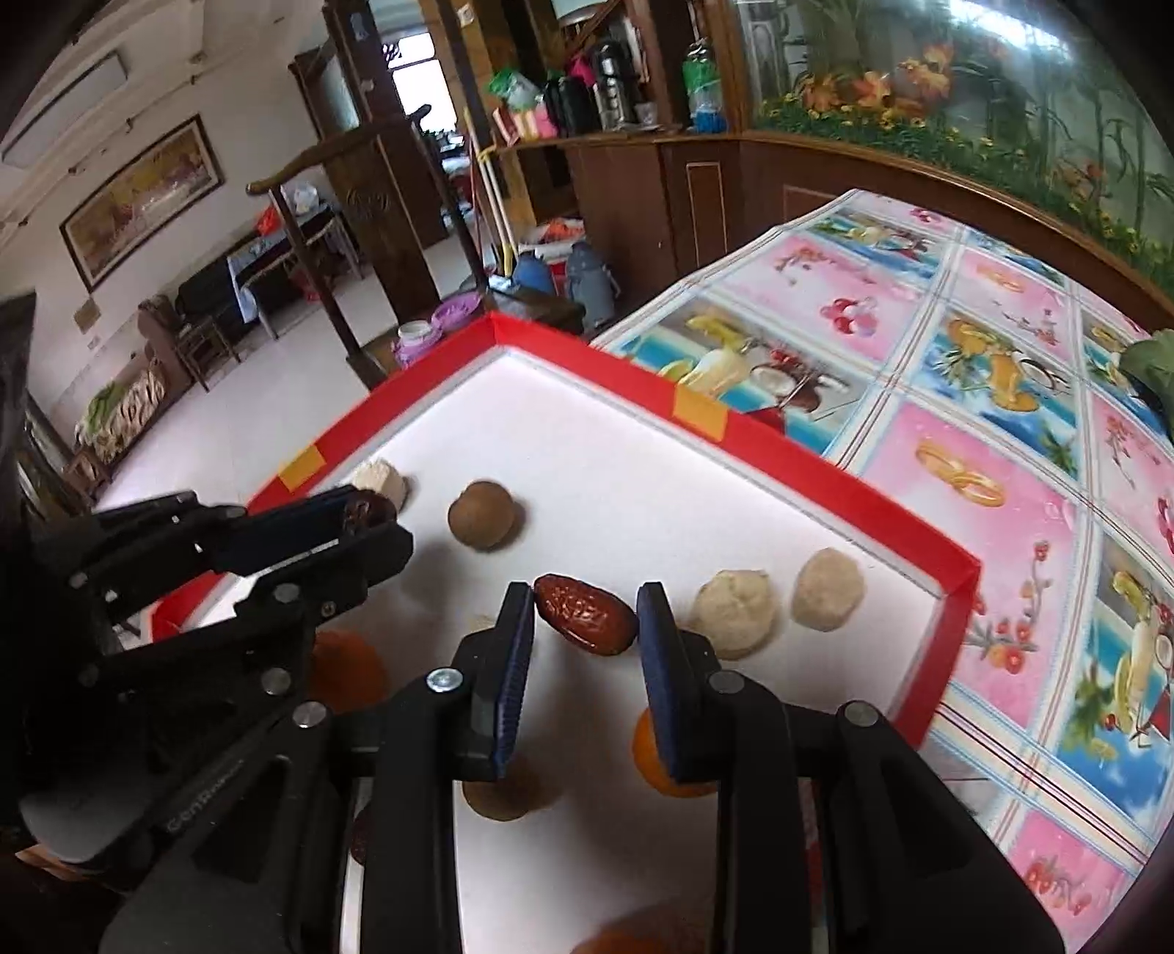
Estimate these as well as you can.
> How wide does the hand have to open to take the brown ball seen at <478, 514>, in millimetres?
22 mm
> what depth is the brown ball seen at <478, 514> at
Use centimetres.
15.2 cm
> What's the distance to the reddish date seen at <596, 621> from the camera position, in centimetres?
11.4 cm
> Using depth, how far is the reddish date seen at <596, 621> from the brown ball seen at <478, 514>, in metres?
0.060 m
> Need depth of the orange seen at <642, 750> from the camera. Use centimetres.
9.7 cm
